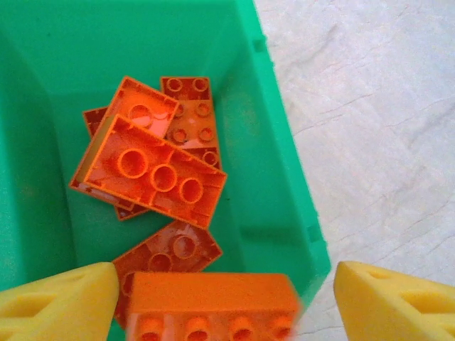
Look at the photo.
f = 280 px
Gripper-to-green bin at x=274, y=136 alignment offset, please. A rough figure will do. 2 cm right / 3 cm up
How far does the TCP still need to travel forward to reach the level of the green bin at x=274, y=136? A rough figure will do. 5 cm
